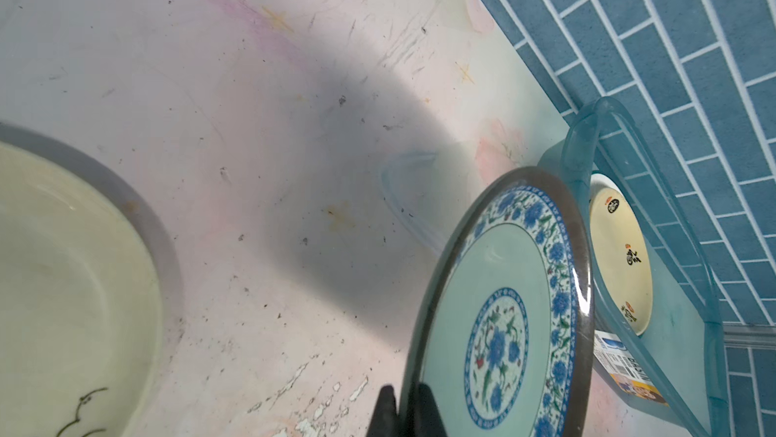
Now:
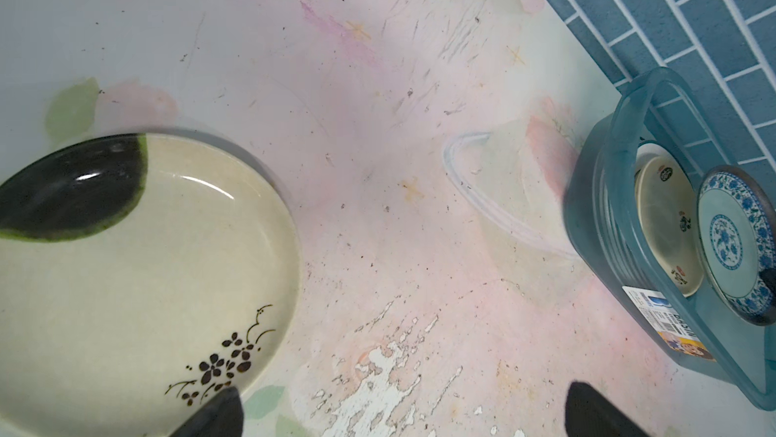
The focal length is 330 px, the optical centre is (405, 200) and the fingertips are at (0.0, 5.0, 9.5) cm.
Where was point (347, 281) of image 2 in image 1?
[240, 341]
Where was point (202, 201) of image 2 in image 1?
out of view
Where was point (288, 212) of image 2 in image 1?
[145, 249]
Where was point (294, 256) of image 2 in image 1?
[150, 314]
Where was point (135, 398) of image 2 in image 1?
out of view
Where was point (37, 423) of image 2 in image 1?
out of view
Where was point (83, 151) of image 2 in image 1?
out of view
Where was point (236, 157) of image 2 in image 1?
[63, 168]
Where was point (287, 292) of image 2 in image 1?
[133, 369]
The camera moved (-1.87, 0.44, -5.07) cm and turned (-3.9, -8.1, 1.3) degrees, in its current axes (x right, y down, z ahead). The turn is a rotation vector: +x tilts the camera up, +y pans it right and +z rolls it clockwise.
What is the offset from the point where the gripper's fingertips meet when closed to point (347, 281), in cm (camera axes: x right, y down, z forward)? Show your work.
Same point in image 1: (240, 341)
Lens distortion: small
Without the rotation = (240, 341) rotated by (3.9, 8.1, -1.3) degrees = (301, 311)
Parallax in x = 301 - 347 = -46 px
Pixels from centre = 301 - 405 = -104 px
Depth = (focal length * move right - pixels from centre * move ahead) / parallax = (330 * (-1.87) - (-104) * (-5.07)) / (-46) = (-617.1 - 527.28) / (-46) = -1144.38 / (-46) = 24.9 cm
Right of the camera ≈ -4.3 cm
Down from the camera ≈ 5.6 cm
From the fingertips = (right, down, depth) - fingertips = (-4.3, 5.6, 24.9) - (0.0, 5.0, 9.5) = (-4.3, 0.6, 15.4) cm
Is that point where the fingertips would close? no
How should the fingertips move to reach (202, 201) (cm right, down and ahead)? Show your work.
Same point in image 1: out of view, so can't triangulate
Depth by eye ≈ 20.7 cm
Right of the camera = (x - centre x) * depth / focal length = (202 - 405) * 20.7 / 330 = -12.7 cm
Down from the camera = (y - centre y) * depth / focal length = (201 - 200) * 20.7 / 330 = 0.1 cm
From the fingertips = (right, down, depth) - fingertips = (-12.7, 0.1, 20.7) - (0.0, 5.0, 9.5) = (-12.7, -4.9, 11.2) cm
Is that point where the fingertips would close? no
